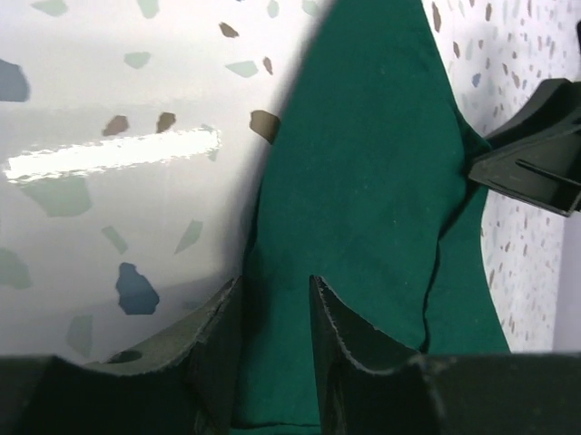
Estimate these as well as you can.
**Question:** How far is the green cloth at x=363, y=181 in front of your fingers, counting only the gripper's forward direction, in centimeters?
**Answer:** 6.8 cm

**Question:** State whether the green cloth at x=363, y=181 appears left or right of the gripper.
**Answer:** right

